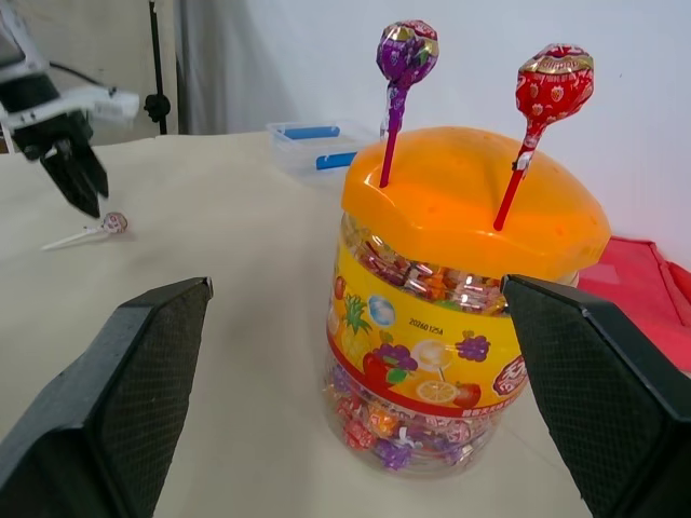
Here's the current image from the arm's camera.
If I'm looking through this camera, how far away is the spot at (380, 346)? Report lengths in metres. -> About 0.243 m.
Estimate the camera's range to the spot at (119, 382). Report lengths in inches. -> About 2.4 in.
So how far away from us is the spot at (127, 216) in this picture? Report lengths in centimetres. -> Looks like 52.9 cm.
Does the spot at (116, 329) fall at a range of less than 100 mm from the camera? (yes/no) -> Yes.
